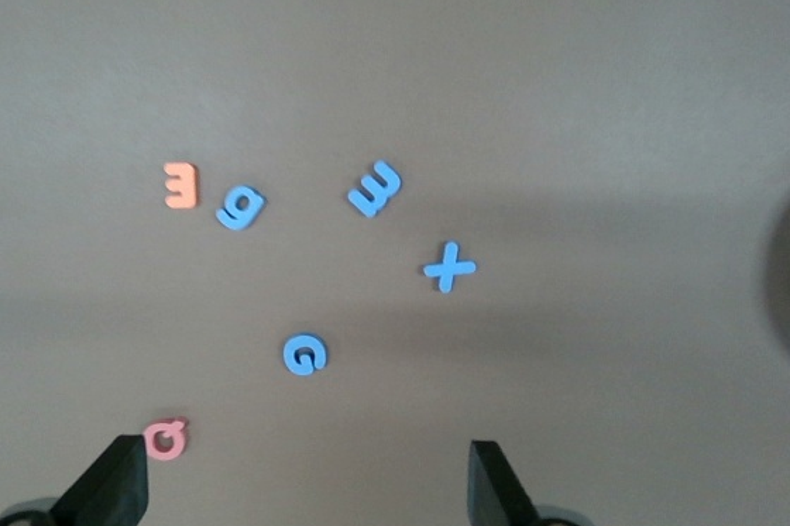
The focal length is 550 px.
**Question:** Turn the image a quarter turn anticlockwise: which of the blue plus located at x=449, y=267 or the orange letter located at x=184, y=184 is then nearer the left-hand edge?
**Answer:** The orange letter

**Question:** The arm sets a ruler down so it separates the small blue letter located at x=236, y=215 from the blue plus. Which side of the ruler is the small blue letter located at x=236, y=215 on in the image, left or right?
**Answer:** Left

**Question:** If the blue plus and the orange letter located at x=184, y=184 got mixed up and traded places, where would the orange letter located at x=184, y=184 sit relative to the blue plus afterward, left or right?
**Answer:** Right

**Question:** Suppose someone pokes the small blue letter located at x=236, y=215 so it slides right in the picture; does it go away from the centre or toward the centre of the frame?
**Answer:** Toward the centre

